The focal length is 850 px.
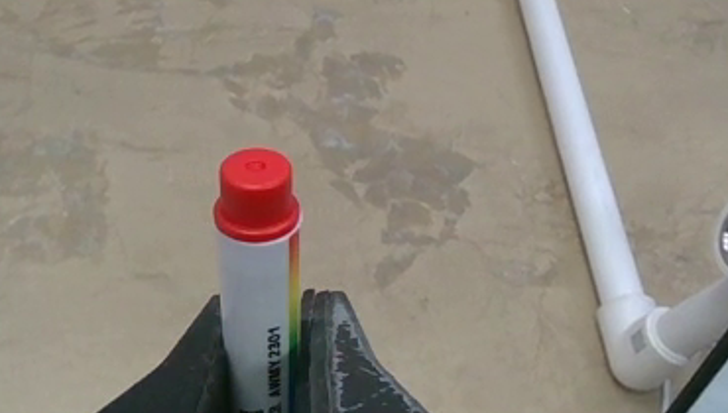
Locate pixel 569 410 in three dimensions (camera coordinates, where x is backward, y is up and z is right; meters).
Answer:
(-0.468, -0.110, 0.111)

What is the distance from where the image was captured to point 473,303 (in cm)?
48.5

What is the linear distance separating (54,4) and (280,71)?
144 mm

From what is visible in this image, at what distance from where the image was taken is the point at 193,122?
1.608ft

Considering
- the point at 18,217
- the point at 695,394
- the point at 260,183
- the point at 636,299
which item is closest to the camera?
the point at 260,183

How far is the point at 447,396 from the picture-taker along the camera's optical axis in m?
0.450

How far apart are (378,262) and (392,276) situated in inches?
0.43

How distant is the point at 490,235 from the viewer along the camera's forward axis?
513mm

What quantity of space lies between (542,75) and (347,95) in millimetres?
140

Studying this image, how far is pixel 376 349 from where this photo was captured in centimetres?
45.1

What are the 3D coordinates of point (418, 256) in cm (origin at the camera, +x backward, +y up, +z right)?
(-48.9, -2.8, 3.1)

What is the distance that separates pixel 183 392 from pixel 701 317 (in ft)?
1.223

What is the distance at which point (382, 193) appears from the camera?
50.6cm

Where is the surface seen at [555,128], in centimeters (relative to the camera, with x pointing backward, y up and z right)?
(-56.0, 5.2, 12.6)

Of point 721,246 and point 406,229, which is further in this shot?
point 406,229

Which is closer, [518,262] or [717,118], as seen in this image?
[518,262]

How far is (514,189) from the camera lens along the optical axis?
53.8 cm

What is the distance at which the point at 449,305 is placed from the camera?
1.572 ft

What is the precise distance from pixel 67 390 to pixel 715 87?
516 millimetres

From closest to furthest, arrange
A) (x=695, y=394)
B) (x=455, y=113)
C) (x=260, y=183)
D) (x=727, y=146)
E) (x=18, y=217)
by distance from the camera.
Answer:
(x=260, y=183) → (x=695, y=394) → (x=18, y=217) → (x=455, y=113) → (x=727, y=146)

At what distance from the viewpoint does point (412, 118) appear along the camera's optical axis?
1.780 feet

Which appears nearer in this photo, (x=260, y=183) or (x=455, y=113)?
(x=260, y=183)
